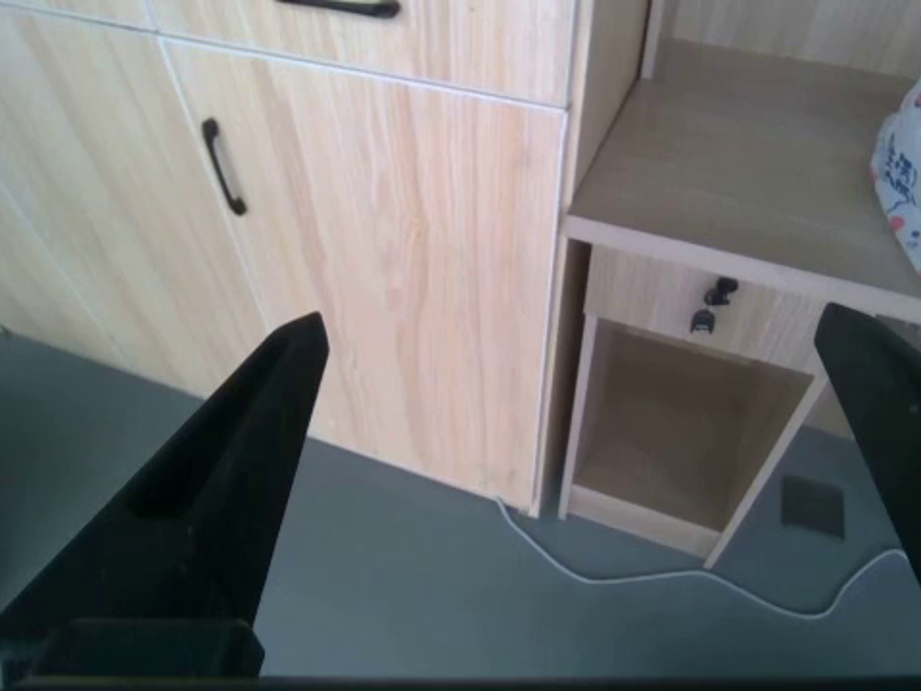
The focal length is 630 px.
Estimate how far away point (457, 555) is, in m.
1.044
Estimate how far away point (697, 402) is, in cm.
110.4
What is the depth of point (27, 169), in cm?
84.3
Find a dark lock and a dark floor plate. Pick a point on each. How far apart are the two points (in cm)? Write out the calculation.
Dark lock: at (718, 298), depth ≈ 60.9 cm
Dark floor plate: at (812, 507), depth ≈ 108.2 cm
Gap in the image plane ≈ 44.7 cm
Depth gap = 108.2 - 60.9 = 47.3 cm
Distance = sqrt(gap in the image plane^2 + depth gap^2) = sqrt(44.7^2 + 47.3^2) = 65.1 cm
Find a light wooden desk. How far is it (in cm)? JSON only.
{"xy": [741, 154], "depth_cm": 67.3}
